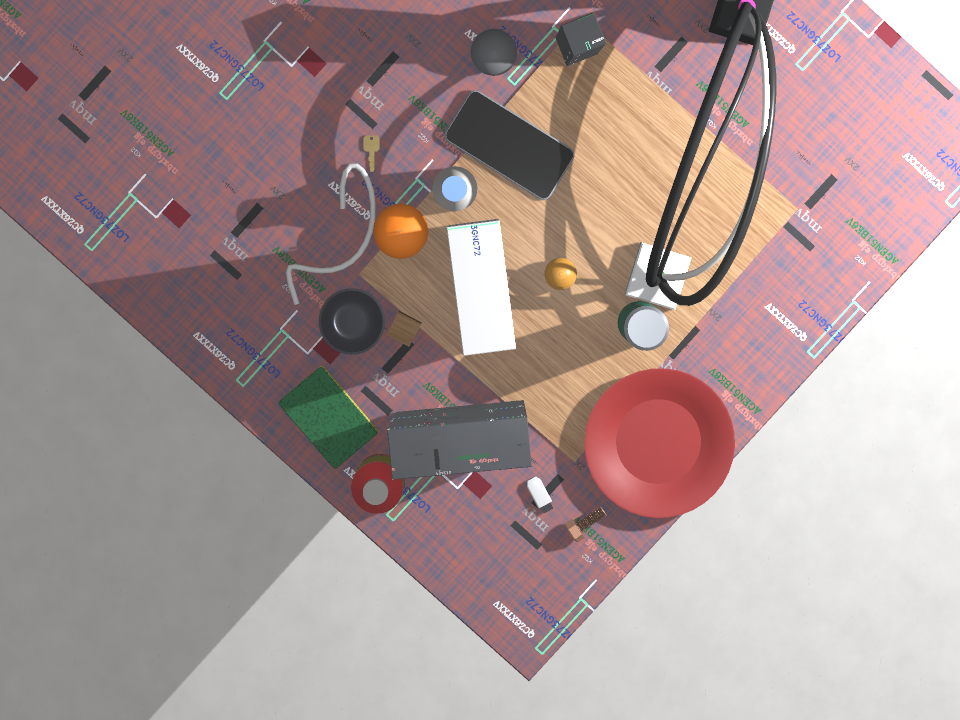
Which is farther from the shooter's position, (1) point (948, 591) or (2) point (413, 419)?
(1) point (948, 591)

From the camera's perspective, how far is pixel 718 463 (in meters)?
2.809

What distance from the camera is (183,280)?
281.2 centimetres

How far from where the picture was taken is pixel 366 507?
273.1cm

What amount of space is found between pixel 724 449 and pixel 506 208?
0.400 metres

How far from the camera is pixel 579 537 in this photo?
281.3 cm

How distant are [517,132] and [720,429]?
44.2cm

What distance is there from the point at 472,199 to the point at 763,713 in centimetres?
138.5

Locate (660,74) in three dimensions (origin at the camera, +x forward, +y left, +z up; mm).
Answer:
(2795, -222, 350)

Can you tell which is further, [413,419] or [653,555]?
[653,555]

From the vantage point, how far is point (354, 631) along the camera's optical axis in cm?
374.4

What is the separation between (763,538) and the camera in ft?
12.248

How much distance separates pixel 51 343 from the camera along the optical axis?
3710mm

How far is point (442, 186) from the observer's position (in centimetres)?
267.2

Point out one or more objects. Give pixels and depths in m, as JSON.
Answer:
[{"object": "bowl", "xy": [351, 321], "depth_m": 2.812}, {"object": "box", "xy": [481, 287], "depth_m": 2.597}]

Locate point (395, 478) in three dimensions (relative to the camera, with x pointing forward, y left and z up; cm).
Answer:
(260.8, 9.7, -13.6)

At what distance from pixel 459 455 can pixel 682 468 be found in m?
0.350
